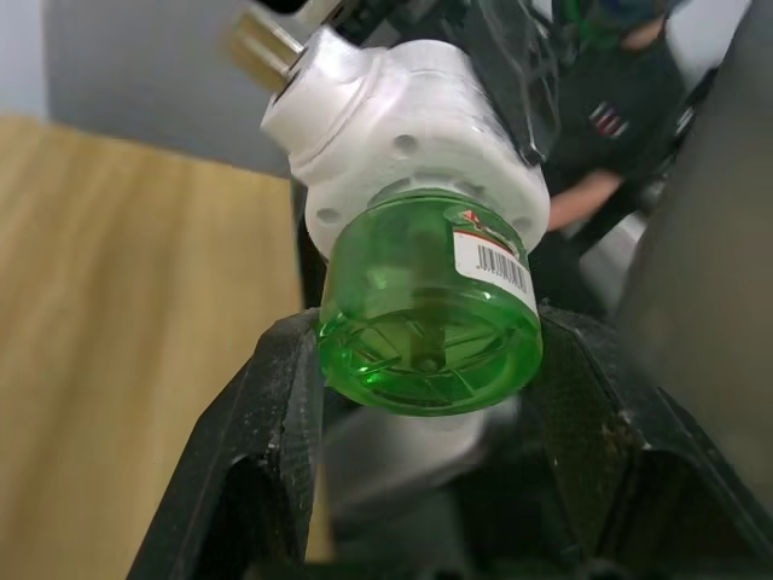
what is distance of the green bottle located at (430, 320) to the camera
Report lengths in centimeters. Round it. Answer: 8 cm
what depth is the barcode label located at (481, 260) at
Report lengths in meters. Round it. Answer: 0.08 m
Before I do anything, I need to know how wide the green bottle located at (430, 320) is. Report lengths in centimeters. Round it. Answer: 4 cm
